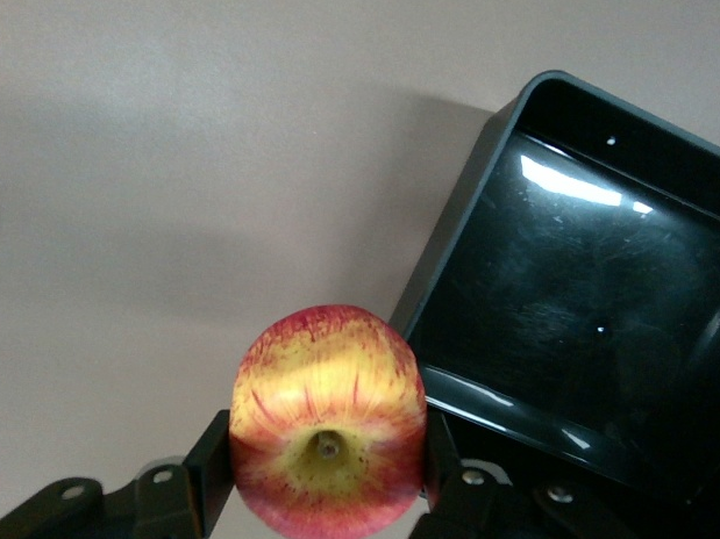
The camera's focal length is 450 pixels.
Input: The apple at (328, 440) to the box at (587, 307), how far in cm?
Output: 27.3
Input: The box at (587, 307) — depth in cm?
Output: 34.0
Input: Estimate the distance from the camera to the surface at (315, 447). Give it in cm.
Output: 14.0
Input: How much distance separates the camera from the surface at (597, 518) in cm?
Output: 9.6
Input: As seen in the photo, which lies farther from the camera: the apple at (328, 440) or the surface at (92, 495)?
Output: apple at (328, 440)
